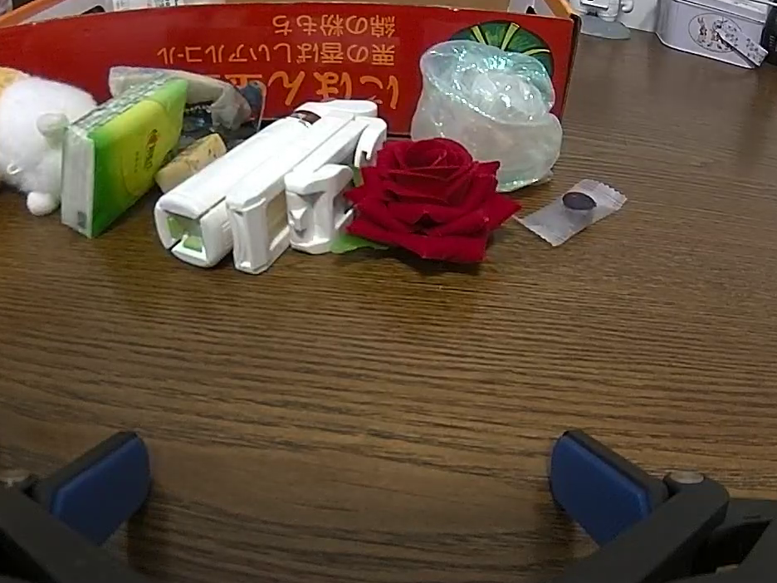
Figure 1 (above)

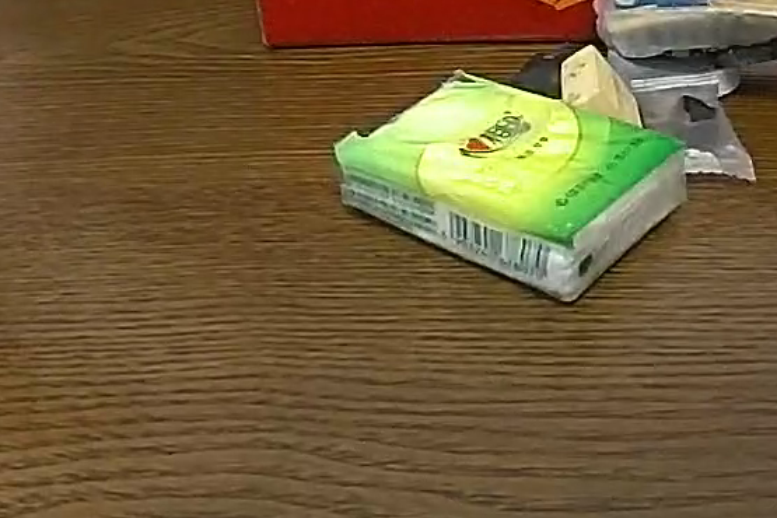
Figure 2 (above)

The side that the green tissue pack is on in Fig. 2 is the right.
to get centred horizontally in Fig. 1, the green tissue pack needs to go right.
